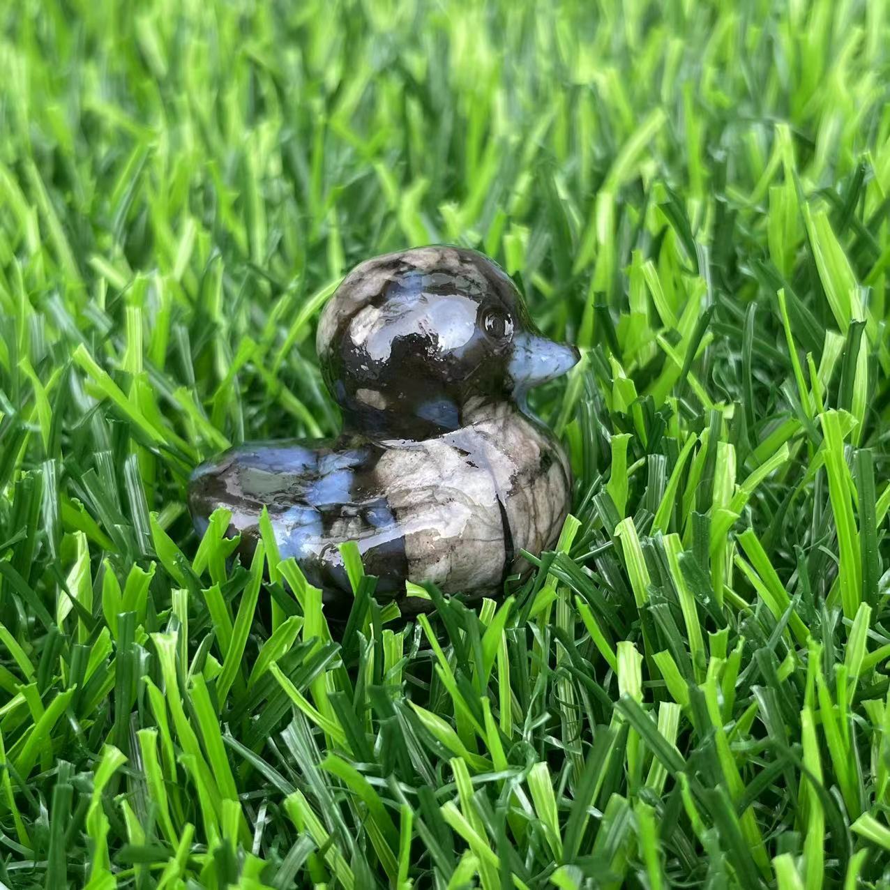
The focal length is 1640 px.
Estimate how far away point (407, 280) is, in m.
0.156
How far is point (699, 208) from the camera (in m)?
0.209
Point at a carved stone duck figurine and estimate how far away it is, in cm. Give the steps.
Pixel: (413, 436)
Endpoints: (309, 580), (515, 287)
Span in pixels = √((515 - 309)² + (580 - 287)²) = 358 px
Real span ≈ 3.4 cm
Depth = focal length · real span / span in pixels = 1640 · 3.4 / 358 = 15.6 cm
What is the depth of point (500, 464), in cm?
15.5
